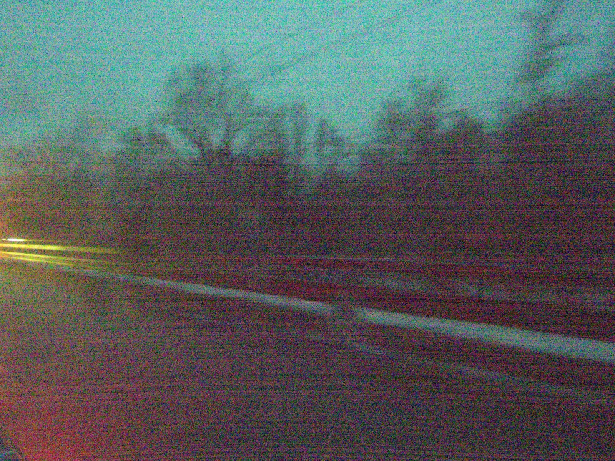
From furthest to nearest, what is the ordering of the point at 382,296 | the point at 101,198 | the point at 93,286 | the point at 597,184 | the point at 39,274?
the point at 101,198, the point at 597,184, the point at 382,296, the point at 39,274, the point at 93,286

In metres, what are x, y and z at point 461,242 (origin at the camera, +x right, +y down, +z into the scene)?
(6.91, 0.51, 17.93)

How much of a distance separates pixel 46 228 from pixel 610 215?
77402 millimetres

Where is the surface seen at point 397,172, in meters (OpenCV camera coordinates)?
(9.36, -5.92, 41.15)

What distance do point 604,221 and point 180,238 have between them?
104 ft

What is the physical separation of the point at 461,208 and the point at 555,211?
15.7 meters

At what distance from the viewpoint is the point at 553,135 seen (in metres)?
27.7

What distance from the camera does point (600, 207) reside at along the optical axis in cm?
2514

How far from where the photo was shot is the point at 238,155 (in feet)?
148

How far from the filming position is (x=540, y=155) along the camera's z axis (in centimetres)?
2881

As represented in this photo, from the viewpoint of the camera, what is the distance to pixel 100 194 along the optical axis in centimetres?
4326

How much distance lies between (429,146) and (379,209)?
11.6 metres

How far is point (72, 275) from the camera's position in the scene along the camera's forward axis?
1355cm

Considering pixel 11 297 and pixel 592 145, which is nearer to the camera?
pixel 11 297

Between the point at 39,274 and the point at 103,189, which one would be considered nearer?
the point at 39,274

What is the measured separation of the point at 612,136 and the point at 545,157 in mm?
5810

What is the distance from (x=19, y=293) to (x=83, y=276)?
3854 millimetres

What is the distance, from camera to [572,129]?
2549 cm

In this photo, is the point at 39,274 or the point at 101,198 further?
the point at 101,198

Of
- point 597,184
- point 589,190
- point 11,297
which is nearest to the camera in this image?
point 11,297

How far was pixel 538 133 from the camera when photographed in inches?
1100

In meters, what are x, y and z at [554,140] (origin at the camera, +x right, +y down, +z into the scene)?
(15.81, -5.65, 25.96)

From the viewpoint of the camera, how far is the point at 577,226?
86.5ft
